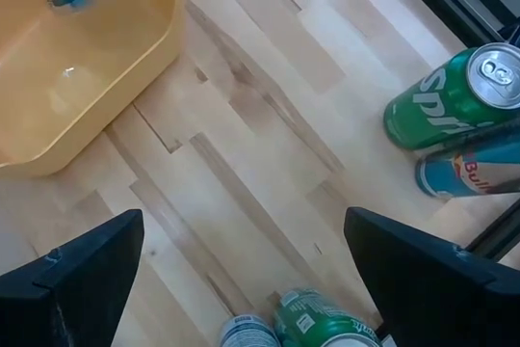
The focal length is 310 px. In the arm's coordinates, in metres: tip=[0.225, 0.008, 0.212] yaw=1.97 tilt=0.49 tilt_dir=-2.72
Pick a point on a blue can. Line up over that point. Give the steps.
Blue can: at (461, 174)
Spot straight below the gripper: (235, 217)
Offset right in the image ≈ 0.204 m
Offset up in the image ≈ 0.038 m
Image right, in the arm's axes = (cos(yaw), sin(yaw)) = (cos(1.97), sin(1.97)) = (-0.389, 0.921)
Image up, in the arm's axes = (-sin(yaw), cos(yaw)) = (-0.921, -0.389)
Move = offset right * image right + offset up * image up = 0.204 * (-0.389, 0.921) + 0.038 * (-0.921, -0.389) = (-0.114, 0.173) m
Target = tip + move = (0.225, 0.008) + (-0.114, 0.173) = (0.111, 0.181) m
Length of the move = sqrt((-0.114)^2 + 0.173^2) = 0.207 m
Lined up already (within 0.02 m)? 0.207 >= 0.02, so no
